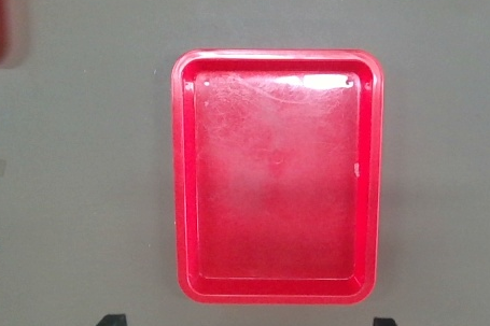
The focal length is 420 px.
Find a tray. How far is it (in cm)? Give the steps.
Position in the image: (277, 127)
Opposite edges: (277, 51), (277, 302)
Apparent size = 302 - 51 = 251 px
Actual size ≈ 33.0 cm
Distance from the camera = focal length · actual size / apparent size = 420 · 33.0 / 251 = 55.2 cm
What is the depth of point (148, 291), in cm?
59.2
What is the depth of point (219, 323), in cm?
59.8
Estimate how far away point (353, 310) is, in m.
0.59
